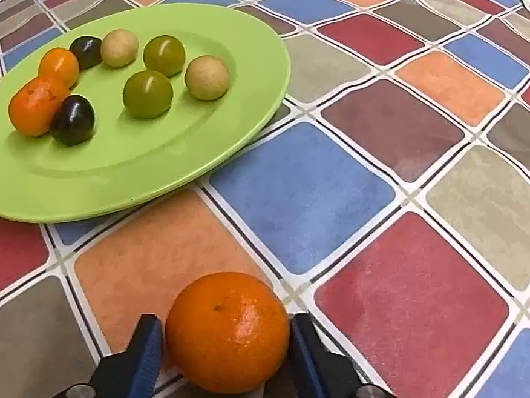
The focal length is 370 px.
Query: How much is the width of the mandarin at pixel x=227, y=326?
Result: It's about 1.5 inches across.
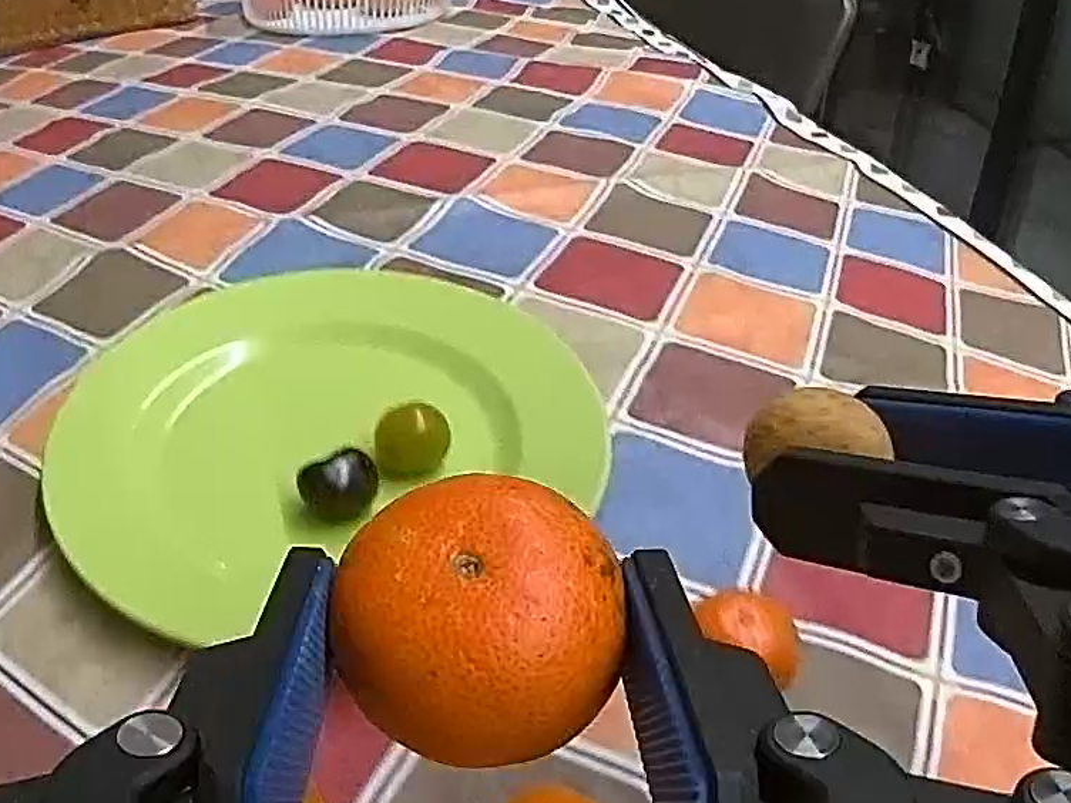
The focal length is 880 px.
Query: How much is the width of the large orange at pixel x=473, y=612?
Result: It's about 1.5 inches across.
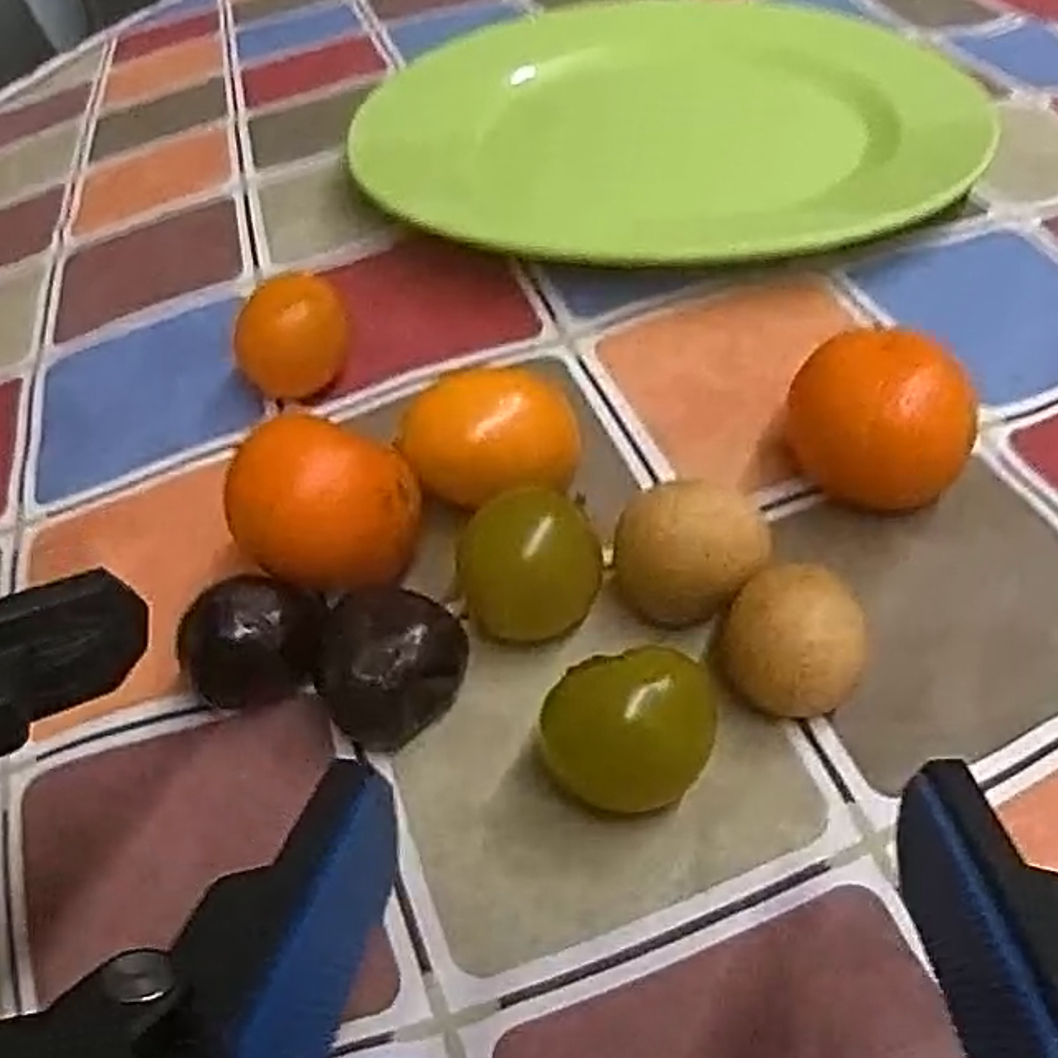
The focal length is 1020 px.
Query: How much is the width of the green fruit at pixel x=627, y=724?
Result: It's about 1.1 inches across.
